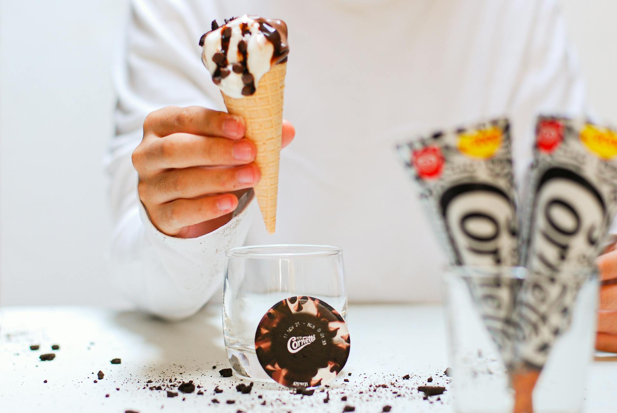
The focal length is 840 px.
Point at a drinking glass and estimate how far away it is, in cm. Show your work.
Pixel: (500, 330)
Edge pixels: (448, 340), (594, 331)
Apparent size = sqrt((594 - 448)**2 + (340 - 331)**2) = 146 px
True size ~ 7.3 cm
Depth = focal length * true size / apparent size = 840 * 7.3 / 146 = 42.0 cm
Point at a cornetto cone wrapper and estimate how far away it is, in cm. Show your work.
Pixel: (473, 213)
Edge pixels: (453, 130), (510, 363)
Apparent size = sqrt((510 - 453)**2 + (363 - 130)**2) = 240 px
True size ~ 12.0 cm
Depth = focal length * true size / apparent size = 840 * 12.0 / 240 = 42.0 cm
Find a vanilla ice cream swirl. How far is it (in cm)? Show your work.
Pixel: (243, 52)
Edge pixels: (210, 74), (286, 24)
Apparent size = sqrt((286 - 210)**2 + (74 - 24)**2) = 91 px
True size ~ 5.7 cm
Depth = focal length * true size / apparent size = 840 * 5.7 / 91 = 52.6 cm
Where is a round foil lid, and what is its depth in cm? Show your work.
Pixel: (301, 342)
Edge pixels: (254, 335), (348, 349)
Apparent size = sqrt((348 - 254)**2 + (349 - 335)**2) = 95 px
True size ~ 6.0 cm
Depth = focal length * true size / apparent size = 840 * 6.0 / 95 = 53.1 cm
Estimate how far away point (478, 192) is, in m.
0.422
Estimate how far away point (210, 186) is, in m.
0.569
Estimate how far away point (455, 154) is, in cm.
42.3
